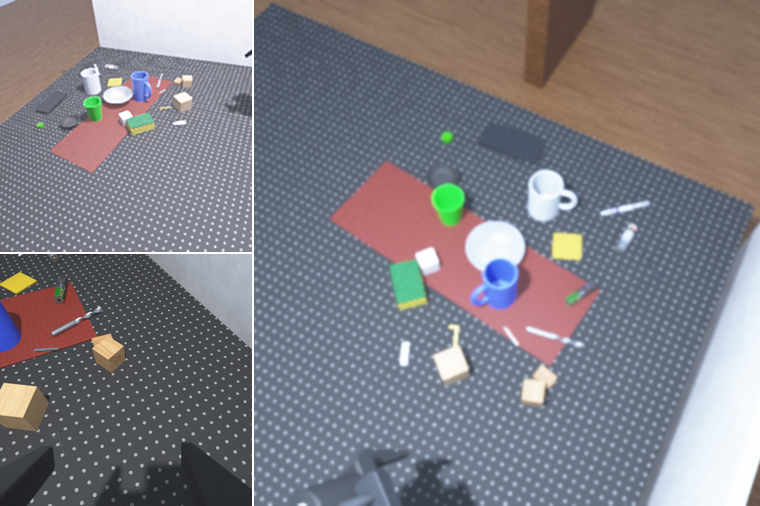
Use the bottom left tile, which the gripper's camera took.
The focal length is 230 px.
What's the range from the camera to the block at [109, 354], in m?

~0.403 metres

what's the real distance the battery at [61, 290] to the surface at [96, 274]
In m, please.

~0.120 metres

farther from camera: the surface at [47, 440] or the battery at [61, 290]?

the battery at [61, 290]

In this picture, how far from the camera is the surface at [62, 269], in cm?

~62.7 centimetres

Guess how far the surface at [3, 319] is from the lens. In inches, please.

~17.2 inches

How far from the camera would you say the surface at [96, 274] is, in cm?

~60.8 centimetres

